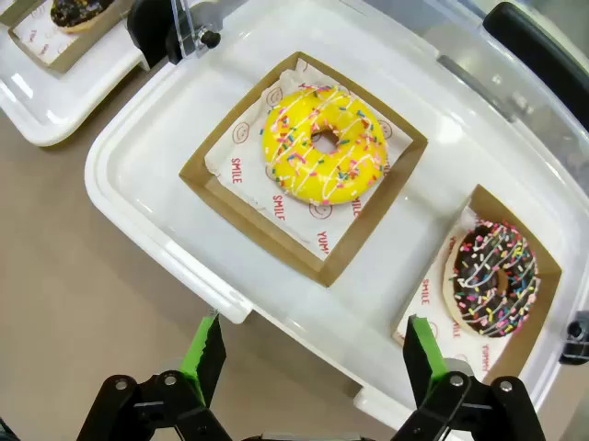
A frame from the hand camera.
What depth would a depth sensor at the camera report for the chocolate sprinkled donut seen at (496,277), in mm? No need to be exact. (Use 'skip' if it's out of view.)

approximately 228 mm

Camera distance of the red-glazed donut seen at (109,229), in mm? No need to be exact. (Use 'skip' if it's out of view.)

skip

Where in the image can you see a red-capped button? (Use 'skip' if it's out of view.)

skip

